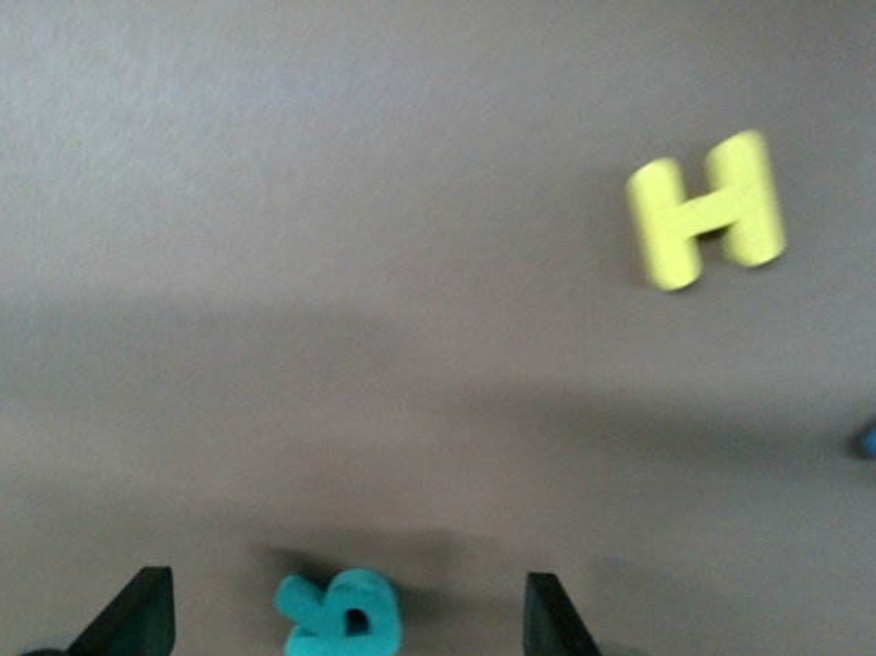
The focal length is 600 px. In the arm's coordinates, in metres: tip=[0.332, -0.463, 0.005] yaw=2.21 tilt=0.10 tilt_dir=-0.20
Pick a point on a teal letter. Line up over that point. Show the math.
Teal letter: at (341, 616)
Where the gripper would land: (353, 590)
Offset right in the image ≈ -0.004 m
Offset up in the image ≈ -0.009 m
Image right, in the arm's axes = (cos(yaw), sin(yaw)) = (cos(2.21), sin(2.21)) = (-0.597, 0.803)
Image up, in the arm's axes = (-sin(yaw), cos(yaw)) = (-0.803, -0.597)
Move = offset right × image right + offset up × image up = -0.004 × (-0.597, 0.803) + (-0.009) × (-0.803, -0.597) = (0.010, 0.002) m
Target = tip + move = (0.332, -0.463) + (0.010, 0.002) = (0.342, -0.461) m
Length of the move = √(0.010² + 0.002²) = 0.010 m
Already lined up (within 0.02 m)? 0.010 < 0.02, so yes
